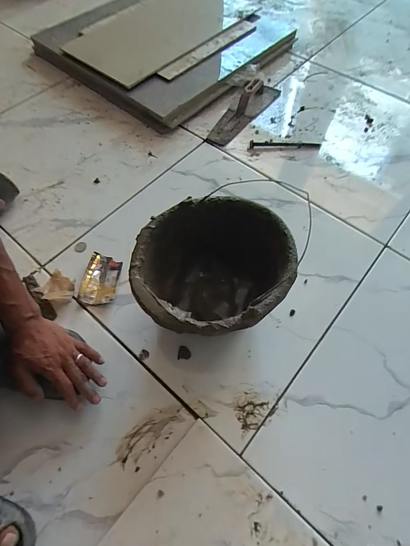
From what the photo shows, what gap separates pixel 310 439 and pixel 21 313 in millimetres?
475

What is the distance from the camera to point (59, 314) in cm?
57.7

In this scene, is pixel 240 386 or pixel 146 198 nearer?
pixel 240 386

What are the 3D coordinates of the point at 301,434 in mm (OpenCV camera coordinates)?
(151, 252, 475)

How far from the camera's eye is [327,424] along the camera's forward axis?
48.2 cm

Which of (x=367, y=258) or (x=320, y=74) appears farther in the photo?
(x=320, y=74)

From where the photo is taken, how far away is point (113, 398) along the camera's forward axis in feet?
1.640

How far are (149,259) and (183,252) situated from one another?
78 millimetres

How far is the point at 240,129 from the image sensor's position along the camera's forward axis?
32.90 inches

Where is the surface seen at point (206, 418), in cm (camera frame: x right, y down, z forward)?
(0.3, 23.1, 48.4)

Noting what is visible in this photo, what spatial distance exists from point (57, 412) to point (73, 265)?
0.896ft

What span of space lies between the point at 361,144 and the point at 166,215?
61.8 cm

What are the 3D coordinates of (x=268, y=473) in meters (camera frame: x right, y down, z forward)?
(0.093, 0.295, 0.448)

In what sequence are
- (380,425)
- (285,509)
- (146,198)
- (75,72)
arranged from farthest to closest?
(75,72)
(146,198)
(380,425)
(285,509)

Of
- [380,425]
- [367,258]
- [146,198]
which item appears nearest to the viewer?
[380,425]

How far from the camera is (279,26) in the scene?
1143mm

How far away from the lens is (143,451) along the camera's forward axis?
0.463 metres

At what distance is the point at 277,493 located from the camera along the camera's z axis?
43.5 centimetres

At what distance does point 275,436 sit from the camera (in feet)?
1.554

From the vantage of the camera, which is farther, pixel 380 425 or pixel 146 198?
pixel 146 198

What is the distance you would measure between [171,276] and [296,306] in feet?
0.794

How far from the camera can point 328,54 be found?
1013 millimetres

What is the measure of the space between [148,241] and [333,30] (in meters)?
1.194
